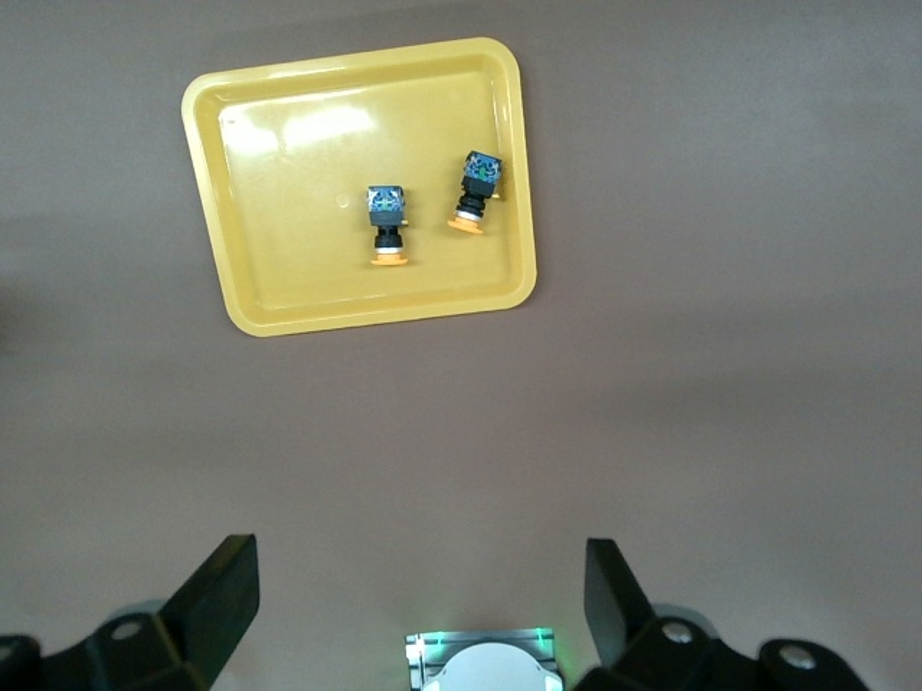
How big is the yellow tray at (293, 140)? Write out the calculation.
Physical size ~ 33.7 cm
Opposite edges: (205, 210), (526, 168)
Size in the image = sqrt((526 - 205)**2 + (210 - 168)**2) = 324 px
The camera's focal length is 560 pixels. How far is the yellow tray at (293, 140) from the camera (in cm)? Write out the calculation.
Depth = focal length * physical size / size in the image = 560 * 33.7 / 324 = 58.2 cm
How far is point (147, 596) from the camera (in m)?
0.725
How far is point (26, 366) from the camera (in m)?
0.645
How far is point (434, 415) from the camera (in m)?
0.657
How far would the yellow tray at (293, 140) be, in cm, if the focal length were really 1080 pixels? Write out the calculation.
Depth = focal length * physical size / size in the image = 1080 * 33.7 / 324 = 112.3 cm
